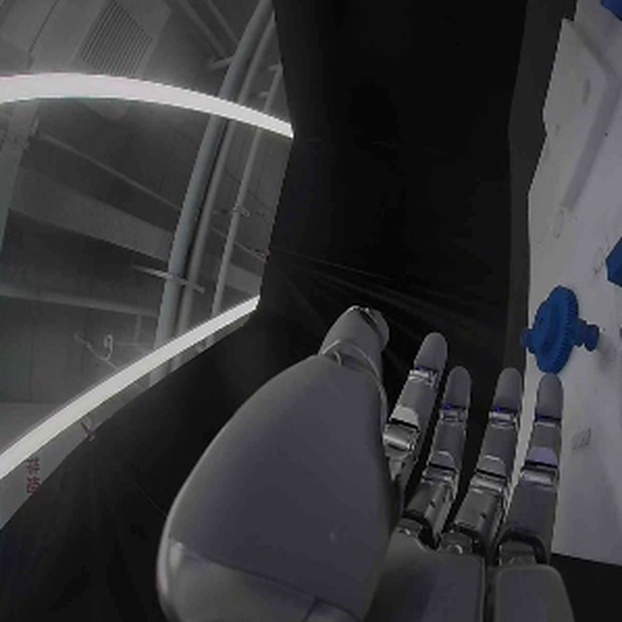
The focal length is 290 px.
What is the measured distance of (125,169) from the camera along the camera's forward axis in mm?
2073

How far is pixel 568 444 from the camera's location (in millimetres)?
121

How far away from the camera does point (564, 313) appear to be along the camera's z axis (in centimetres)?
14.9

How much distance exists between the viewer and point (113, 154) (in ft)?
6.393

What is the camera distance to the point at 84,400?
140.7 centimetres
